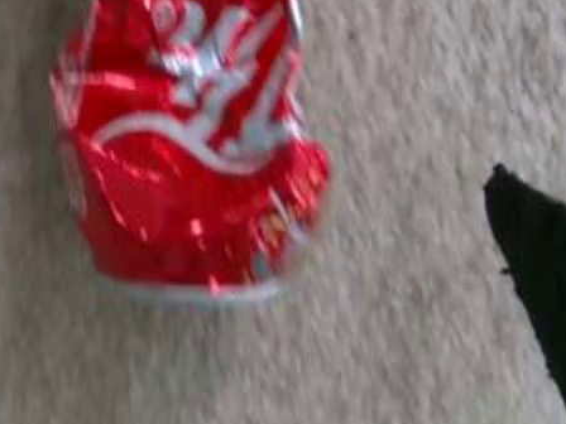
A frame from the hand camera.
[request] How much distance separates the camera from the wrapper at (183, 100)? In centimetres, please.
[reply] That's 12.4 centimetres.
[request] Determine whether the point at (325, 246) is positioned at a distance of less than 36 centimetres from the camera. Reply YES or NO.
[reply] YES
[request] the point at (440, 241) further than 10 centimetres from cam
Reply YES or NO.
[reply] YES
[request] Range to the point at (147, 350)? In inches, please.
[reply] It's about 6.5 inches away.
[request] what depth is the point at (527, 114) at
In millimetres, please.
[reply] 218 millimetres from the camera.
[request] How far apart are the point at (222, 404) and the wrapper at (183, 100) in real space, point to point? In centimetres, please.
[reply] Looks like 7.7 centimetres.
